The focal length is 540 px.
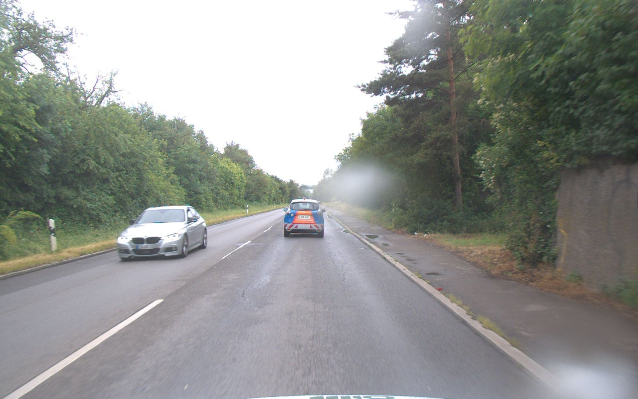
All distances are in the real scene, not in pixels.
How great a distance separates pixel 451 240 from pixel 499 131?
267 inches

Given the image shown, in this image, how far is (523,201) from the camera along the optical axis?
1066cm

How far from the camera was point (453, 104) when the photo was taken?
775 inches

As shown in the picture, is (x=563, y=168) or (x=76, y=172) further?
(x=76, y=172)

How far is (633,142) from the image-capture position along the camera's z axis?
6945mm

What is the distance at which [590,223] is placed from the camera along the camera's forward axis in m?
8.32

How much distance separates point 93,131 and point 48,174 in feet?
10.3

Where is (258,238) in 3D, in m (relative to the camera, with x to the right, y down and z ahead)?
(-2.65, 1.64, 21.71)

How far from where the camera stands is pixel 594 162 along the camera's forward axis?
830 centimetres

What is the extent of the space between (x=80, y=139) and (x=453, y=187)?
54.7 ft

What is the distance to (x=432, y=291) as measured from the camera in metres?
8.91

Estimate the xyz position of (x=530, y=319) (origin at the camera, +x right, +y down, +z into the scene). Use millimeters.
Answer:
(2566, 1457, 6661)

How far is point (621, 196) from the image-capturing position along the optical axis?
7562 millimetres

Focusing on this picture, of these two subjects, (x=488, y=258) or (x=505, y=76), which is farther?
(x=488, y=258)

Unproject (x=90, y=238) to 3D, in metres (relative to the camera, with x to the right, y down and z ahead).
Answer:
(-9.40, 1.60, 21.54)

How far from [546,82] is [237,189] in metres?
68.0

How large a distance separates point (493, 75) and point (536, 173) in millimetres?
1905

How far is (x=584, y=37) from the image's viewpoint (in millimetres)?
6814

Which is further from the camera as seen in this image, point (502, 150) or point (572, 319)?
point (502, 150)

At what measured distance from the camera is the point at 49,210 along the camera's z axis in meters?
23.3

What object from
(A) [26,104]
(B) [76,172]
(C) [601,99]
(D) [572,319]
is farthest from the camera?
(B) [76,172]

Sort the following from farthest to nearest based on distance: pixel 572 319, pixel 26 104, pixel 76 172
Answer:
pixel 76 172 > pixel 26 104 > pixel 572 319

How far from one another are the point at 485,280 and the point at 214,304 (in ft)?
16.1
